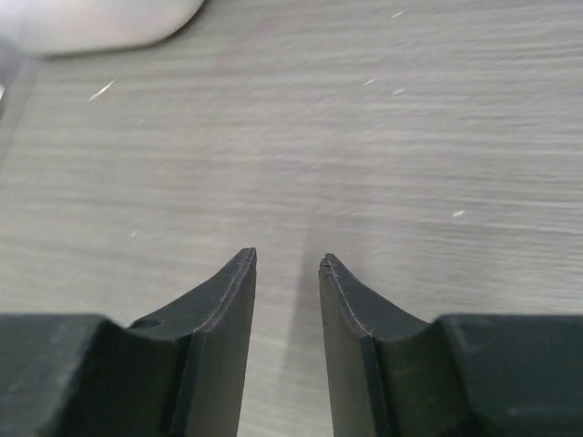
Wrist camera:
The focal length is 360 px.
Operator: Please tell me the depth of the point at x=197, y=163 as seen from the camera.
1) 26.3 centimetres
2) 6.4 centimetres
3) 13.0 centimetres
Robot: 1)
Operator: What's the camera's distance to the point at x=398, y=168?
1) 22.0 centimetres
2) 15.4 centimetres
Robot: 1)
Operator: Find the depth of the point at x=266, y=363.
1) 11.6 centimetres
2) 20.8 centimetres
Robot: 2)
